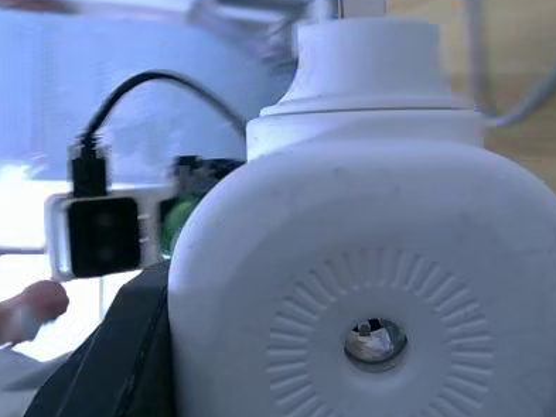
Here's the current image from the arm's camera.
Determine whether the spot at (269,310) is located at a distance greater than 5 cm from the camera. yes
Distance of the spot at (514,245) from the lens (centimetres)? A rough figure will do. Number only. 7
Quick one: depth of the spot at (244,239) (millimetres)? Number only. 69
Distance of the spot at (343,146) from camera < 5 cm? no
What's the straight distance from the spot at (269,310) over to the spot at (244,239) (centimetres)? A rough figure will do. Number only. 1
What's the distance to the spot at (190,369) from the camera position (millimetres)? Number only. 73
